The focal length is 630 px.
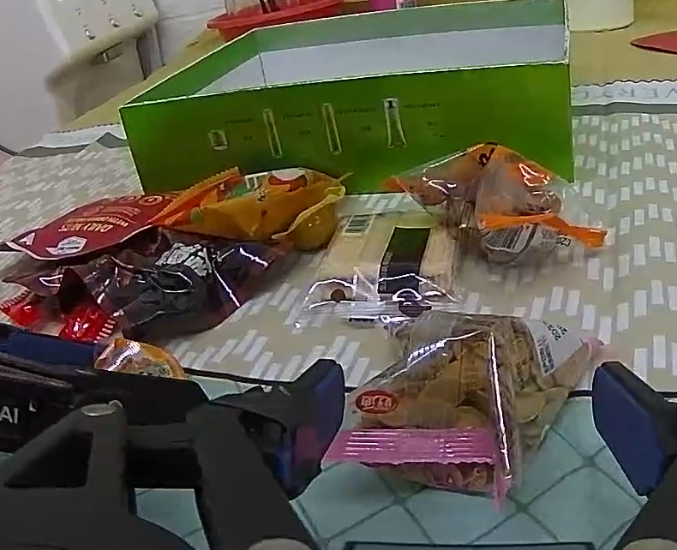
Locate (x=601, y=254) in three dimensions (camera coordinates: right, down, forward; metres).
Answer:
(0.115, -0.008, 0.265)

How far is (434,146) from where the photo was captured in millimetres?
340

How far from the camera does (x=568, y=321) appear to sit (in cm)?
23.4

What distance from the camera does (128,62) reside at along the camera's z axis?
942mm

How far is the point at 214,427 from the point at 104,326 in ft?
0.750

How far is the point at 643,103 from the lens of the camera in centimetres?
40.7

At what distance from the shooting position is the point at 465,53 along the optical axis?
502 mm

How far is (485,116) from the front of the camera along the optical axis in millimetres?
321

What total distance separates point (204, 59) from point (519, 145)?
0.282m

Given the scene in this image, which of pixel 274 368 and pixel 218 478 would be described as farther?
pixel 274 368

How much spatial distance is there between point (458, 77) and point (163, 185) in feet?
0.691

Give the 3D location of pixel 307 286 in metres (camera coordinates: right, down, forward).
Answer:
(-0.015, 0.005, 0.297)

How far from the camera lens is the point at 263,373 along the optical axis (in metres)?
0.251

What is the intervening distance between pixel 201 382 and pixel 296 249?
98 millimetres

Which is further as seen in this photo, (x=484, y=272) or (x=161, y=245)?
(x=161, y=245)

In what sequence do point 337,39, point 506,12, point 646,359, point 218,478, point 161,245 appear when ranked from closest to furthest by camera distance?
point 218,478
point 646,359
point 161,245
point 506,12
point 337,39

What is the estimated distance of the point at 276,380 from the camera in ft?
0.806

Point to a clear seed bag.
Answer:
(470, 394)
